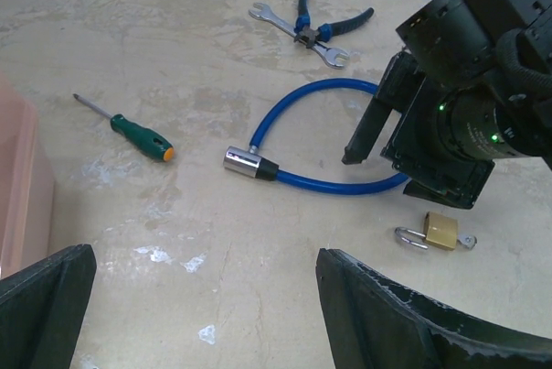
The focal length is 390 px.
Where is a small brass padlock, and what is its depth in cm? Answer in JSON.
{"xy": [440, 235], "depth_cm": 41.5}
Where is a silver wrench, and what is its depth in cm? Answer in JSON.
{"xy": [260, 13], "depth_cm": 59.0}
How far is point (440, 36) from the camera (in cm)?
23.7
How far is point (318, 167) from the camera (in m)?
0.46
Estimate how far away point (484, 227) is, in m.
0.44
